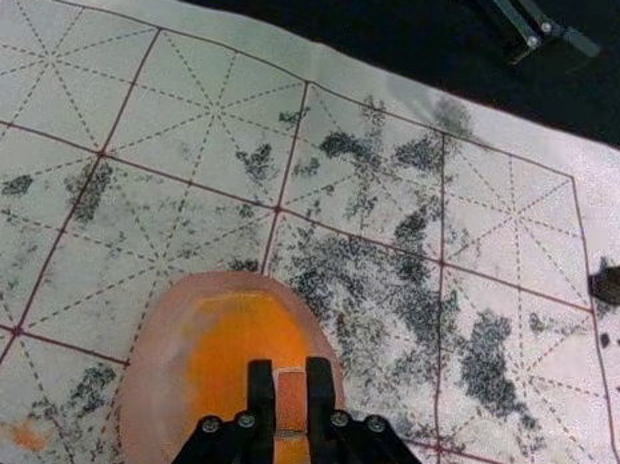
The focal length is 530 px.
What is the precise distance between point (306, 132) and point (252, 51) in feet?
0.224

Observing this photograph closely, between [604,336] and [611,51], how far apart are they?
0.277 metres

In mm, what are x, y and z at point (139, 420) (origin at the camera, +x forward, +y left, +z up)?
(207, 68, -75)

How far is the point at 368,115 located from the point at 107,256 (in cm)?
18.7

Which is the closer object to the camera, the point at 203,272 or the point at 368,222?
the point at 203,272

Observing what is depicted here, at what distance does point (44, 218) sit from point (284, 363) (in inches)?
5.21

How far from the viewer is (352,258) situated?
287 mm

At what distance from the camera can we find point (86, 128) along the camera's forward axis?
0.269m

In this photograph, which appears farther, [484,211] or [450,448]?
[484,211]

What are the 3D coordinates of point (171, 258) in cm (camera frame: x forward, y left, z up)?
(25.3, 6.8, -1.3)

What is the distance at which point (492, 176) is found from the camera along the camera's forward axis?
0.349 meters

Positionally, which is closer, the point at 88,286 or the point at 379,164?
the point at 88,286

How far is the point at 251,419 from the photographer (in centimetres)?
14.3

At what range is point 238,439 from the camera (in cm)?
13.6

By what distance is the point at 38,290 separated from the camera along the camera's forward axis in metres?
0.226

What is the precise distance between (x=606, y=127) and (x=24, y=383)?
0.420 meters

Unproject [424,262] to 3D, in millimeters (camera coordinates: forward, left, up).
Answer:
(301, -63, -16)

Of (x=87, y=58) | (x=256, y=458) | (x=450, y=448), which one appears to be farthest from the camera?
(x=87, y=58)

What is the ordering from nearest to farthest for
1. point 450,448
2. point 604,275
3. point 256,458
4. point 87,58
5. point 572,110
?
point 256,458 < point 450,448 < point 87,58 < point 604,275 < point 572,110

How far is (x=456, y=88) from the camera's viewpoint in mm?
379

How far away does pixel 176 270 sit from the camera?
252 mm

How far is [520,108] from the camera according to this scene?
1.280 ft

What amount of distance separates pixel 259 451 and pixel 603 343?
24.8 centimetres
